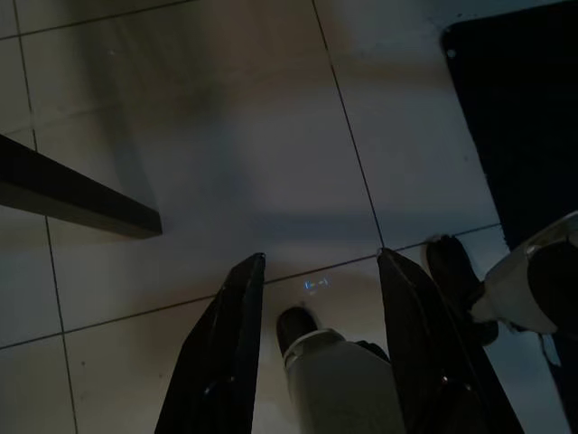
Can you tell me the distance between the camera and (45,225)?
61.9cm

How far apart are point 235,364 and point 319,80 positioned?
0.669m

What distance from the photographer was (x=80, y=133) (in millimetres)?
641

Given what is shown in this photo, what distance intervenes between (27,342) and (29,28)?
564 mm

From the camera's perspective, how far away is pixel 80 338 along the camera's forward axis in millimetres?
598

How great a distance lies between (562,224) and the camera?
348mm

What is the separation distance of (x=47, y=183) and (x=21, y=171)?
3.6cm

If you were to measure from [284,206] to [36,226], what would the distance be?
424mm

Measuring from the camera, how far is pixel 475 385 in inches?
2.62

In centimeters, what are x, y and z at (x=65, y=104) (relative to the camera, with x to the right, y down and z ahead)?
(-40.2, -20.1, 64.9)

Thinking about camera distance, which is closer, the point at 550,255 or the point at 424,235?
the point at 550,255

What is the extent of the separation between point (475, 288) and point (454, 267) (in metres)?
0.057

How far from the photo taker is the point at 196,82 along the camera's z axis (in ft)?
2.204

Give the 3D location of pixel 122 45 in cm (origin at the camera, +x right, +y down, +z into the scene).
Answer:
(-31.4, -32.0, 67.9)

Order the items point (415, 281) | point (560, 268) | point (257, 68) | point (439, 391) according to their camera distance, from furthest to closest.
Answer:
point (257, 68), point (560, 268), point (415, 281), point (439, 391)

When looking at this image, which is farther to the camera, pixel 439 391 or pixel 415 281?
pixel 415 281

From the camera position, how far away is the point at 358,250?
63.2cm

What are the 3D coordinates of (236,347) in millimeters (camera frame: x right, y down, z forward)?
(-11, 26, 74)

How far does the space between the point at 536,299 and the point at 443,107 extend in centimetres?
42.3

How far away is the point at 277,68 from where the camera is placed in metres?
0.679

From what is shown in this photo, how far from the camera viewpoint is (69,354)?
0.594 meters

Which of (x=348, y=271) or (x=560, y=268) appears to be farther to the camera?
(x=348, y=271)

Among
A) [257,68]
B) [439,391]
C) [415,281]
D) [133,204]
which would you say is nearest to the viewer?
[439,391]
